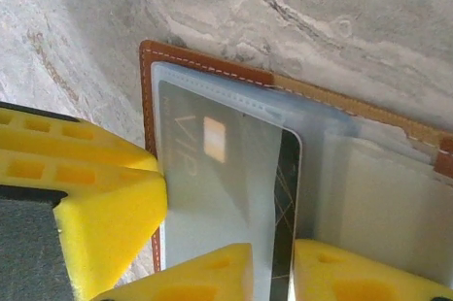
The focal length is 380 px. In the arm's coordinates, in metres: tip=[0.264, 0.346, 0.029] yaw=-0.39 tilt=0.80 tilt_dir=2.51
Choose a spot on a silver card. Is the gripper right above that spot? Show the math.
Silver card: at (270, 261)
Going straight down, the gripper lands at: (282, 253)
Gap right in the image: about -0.004 m
Gap up in the image: about -0.004 m
Image right, in the arm's axes = (cos(yaw), sin(yaw)) = (cos(-0.39), sin(-0.39)) = (0.925, -0.380)
Image up, in the arm's axes = (-sin(yaw), cos(yaw)) = (0.380, 0.925)
Move = gap right * image right + gap up * image up = -0.004 * (0.925, -0.380) + (-0.004) * (0.380, 0.925) = (-0.005, -0.002) m
Target = tip + move = (0.264, 0.346) + (-0.005, -0.002) = (0.259, 0.344) m
Distance to move = sqrt((-0.005)^2 + (-0.002)^2) = 0.005 m
Lined up (within 0.02 m)? 0.005 < 0.02, so yes
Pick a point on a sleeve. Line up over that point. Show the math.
Sleeve: at (221, 192)
Going straight down, the gripper lands at: (282, 253)
Gap right in the image: about -0.023 m
Gap up in the image: about 0.009 m
Image right, in the arm's axes = (cos(yaw), sin(yaw)) = (cos(-0.39), sin(-0.39)) = (0.925, -0.380)
Image up, in the arm's axes = (-sin(yaw), cos(yaw)) = (0.380, 0.925)
Move = gap right * image right + gap up * image up = -0.023 * (0.925, -0.380) + 0.009 * (0.380, 0.925) = (-0.018, 0.017) m
Target = tip + move = (0.264, 0.346) + (-0.018, 0.017) = (0.246, 0.363) m
Distance to move = sqrt((-0.018)^2 + 0.017^2) = 0.025 m
Lined up already (within 0.02 m)? 0.025 >= 0.02, so no
